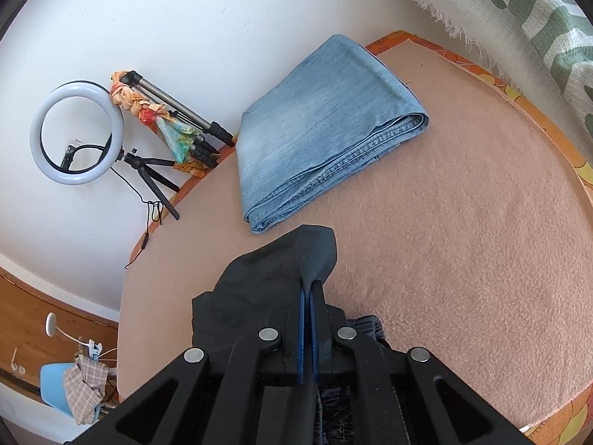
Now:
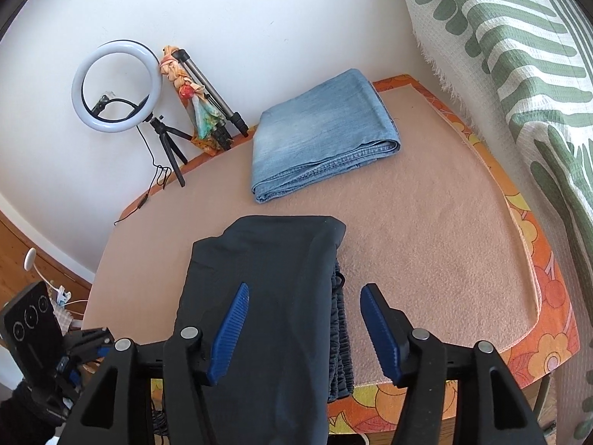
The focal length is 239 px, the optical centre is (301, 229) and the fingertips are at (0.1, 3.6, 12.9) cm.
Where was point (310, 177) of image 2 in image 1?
[315, 188]
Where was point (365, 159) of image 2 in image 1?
[384, 147]
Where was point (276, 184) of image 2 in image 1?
[273, 207]
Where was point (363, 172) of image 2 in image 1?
[386, 165]
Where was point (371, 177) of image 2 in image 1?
[399, 170]
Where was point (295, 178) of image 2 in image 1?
[296, 193]
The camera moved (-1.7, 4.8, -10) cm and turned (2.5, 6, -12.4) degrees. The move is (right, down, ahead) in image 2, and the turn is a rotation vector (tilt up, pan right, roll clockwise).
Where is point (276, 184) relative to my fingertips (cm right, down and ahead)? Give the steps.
Match in image 1: (273, 207)
Lens distortion: small
Corrected for the turn = (273, 207) rotated by (-2.5, -6, 12.4) degrees = (252, 209)
Parallax in y = 209 - 184 = 25 px
Pixels from centre = 209 - 229 = -20 px
Depth = (focal length * move down - pixels from centre * move ahead) / parallax = (239 * 4.8 - (-20) * (-10)) / 25 = (1147.2 - 200) / 25 = 947.2 / 25 = 37.9 cm
Right of the camera = (x - centre x) * depth / focal length = (276 - 301) * 37.9 / 239 = -4.0 cm
Down from the camera = (y - centre y) * depth / focal length = (184 - 229) * 37.9 / 239 = -7.1 cm
From the fingertips = (right, down, depth) - fingertips = (-4.0, -7.1, 37.9) - (0.1, 3.6, 12.9) = (-4.1, -10.7, 25.0) cm
Would the fingertips close on that exact spot? no
